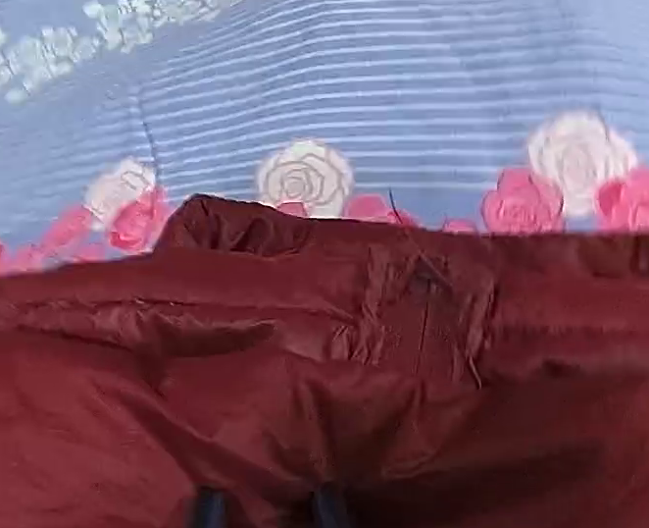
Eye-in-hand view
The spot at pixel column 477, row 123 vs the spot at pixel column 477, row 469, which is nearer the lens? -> The spot at pixel column 477, row 469
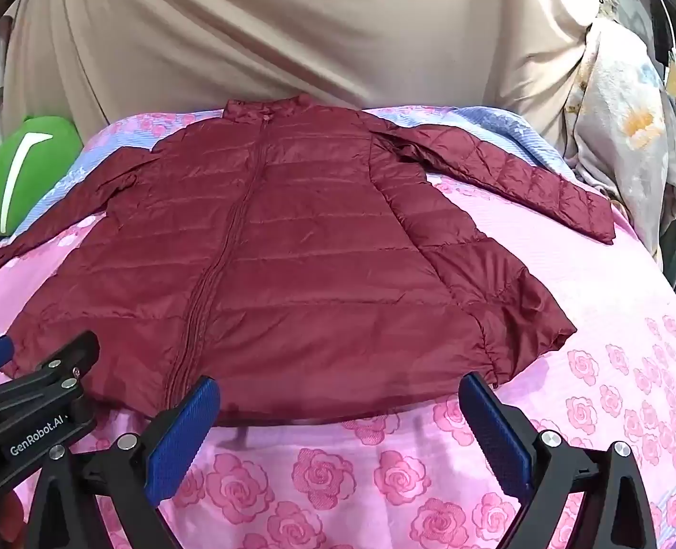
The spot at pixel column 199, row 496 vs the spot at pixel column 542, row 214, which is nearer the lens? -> The spot at pixel column 199, row 496
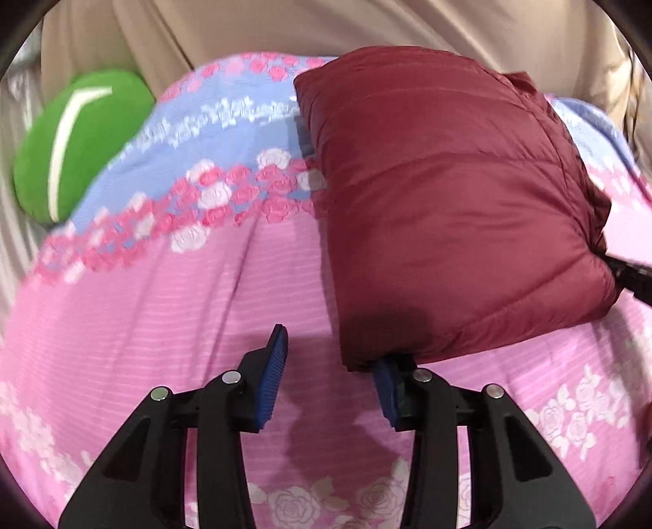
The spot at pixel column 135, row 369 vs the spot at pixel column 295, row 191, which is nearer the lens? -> The spot at pixel column 135, row 369
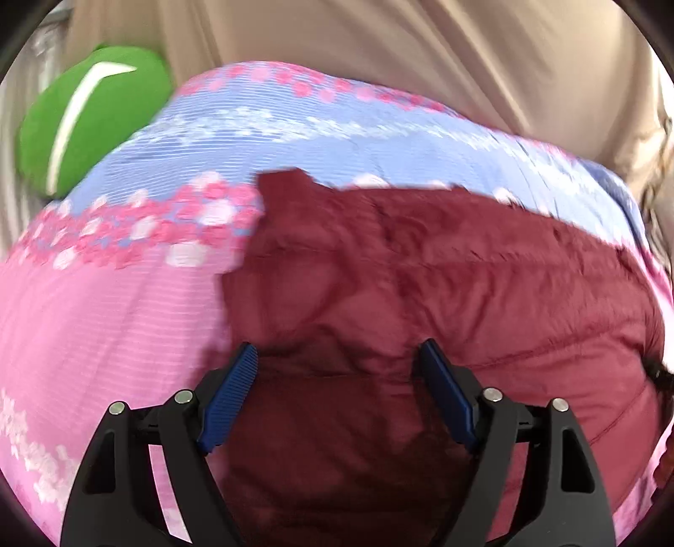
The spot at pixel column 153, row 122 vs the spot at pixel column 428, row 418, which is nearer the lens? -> The spot at pixel column 428, row 418
